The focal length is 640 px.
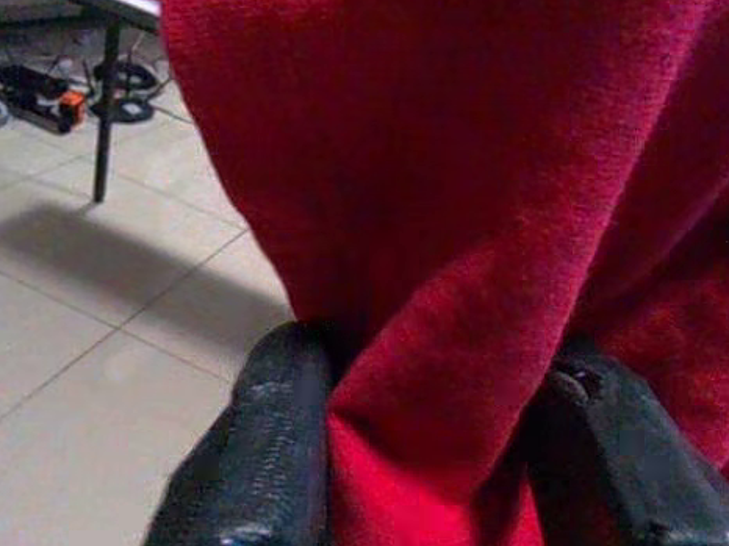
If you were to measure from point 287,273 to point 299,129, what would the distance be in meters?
0.023

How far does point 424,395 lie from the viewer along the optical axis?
0.251ft

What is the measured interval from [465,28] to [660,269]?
44 mm

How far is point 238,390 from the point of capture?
7.6 cm

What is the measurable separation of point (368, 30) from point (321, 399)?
0.043 metres

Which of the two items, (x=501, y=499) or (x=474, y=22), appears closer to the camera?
(x=474, y=22)

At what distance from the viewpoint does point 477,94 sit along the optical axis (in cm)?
6.8

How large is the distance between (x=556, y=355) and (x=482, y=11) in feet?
0.139

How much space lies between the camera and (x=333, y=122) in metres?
0.077

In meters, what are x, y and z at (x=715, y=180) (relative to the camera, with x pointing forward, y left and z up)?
(0.073, -0.041, 0.011)

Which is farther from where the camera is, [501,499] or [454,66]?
[501,499]

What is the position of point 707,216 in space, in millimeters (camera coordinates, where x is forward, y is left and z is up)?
(83, -45, 7)

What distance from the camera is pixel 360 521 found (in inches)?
2.97

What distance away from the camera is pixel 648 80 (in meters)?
0.060

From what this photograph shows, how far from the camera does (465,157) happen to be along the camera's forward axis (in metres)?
0.070

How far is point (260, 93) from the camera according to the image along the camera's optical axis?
0.077m

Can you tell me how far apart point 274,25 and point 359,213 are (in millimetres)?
24

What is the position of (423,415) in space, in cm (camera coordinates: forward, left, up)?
(7.7, -0.7, -1.8)

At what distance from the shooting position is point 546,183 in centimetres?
6.4
